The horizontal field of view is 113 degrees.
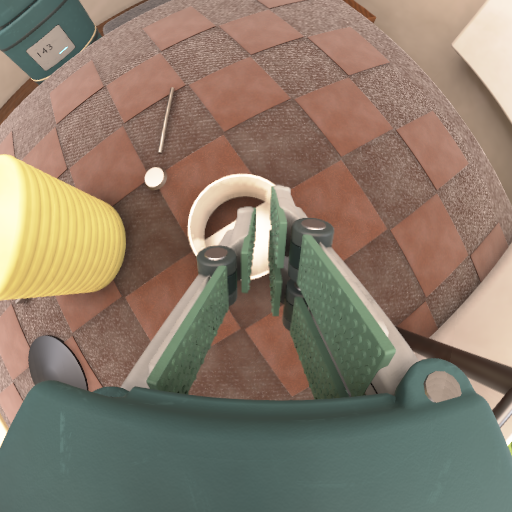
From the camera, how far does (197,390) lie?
0.397 meters

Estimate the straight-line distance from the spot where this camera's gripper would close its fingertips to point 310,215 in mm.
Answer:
257

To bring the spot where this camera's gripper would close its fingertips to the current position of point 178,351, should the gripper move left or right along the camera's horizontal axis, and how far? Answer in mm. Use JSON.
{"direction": "left", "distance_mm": 29}

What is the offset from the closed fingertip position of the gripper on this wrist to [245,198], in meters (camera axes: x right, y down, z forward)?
(-0.021, -0.080, 0.239)

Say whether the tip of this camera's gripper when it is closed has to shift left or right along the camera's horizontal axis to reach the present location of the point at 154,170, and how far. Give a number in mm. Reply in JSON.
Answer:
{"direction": "left", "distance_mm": 180}

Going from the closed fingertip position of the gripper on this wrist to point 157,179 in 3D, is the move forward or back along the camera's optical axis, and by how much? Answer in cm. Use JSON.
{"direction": "forward", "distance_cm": 23.3}

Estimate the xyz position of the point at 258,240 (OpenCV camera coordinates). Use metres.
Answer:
(0.004, -0.025, 0.411)

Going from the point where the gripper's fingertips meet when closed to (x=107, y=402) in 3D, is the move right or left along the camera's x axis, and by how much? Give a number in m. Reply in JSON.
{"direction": "left", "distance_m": 0.033}

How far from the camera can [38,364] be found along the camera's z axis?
0.378 metres

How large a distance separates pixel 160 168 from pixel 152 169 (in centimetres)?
1.5

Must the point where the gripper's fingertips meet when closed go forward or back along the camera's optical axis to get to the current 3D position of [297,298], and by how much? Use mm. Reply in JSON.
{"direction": "back", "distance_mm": 50}

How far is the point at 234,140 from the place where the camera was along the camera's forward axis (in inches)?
16.73

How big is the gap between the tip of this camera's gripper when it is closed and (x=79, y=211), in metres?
0.260

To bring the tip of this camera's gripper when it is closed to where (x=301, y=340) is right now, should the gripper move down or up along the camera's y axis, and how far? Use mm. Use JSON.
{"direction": "down", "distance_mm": 53}

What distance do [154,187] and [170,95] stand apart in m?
0.197

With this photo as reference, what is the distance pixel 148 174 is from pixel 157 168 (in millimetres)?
19

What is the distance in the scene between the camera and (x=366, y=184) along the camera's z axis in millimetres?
420

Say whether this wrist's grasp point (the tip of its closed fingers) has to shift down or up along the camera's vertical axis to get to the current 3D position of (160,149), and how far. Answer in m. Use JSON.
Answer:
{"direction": "up", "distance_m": 0.177}

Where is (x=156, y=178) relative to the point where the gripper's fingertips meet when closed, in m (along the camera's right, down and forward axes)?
(-0.174, -0.119, 0.233)

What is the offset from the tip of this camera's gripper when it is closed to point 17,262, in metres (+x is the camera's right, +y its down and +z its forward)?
(-0.239, 0.020, 0.004)
